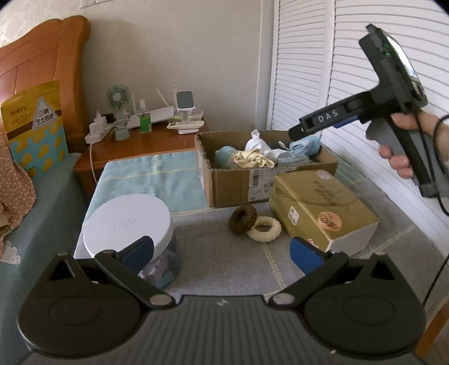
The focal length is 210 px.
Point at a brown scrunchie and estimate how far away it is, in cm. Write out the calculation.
Position in the image: (244, 217)
Edge pixels: (231, 231), (254, 208)
Size in pixels = √((254 − 231)² + (231 − 208)²) = 33 px
Actual size ≈ 4.3 cm
Depth = focal length × actual size ÷ size in pixels = 210 × 4.3 ÷ 33 = 27.4 cm
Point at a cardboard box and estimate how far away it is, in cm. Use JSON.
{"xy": [315, 208], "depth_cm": 22.3}
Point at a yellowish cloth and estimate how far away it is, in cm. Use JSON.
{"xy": [245, 159], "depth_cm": 32.7}
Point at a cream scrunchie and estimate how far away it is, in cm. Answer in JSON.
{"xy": [259, 236], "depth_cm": 25.7}
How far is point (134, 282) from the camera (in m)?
0.069
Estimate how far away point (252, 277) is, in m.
0.220
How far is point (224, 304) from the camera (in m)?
0.056
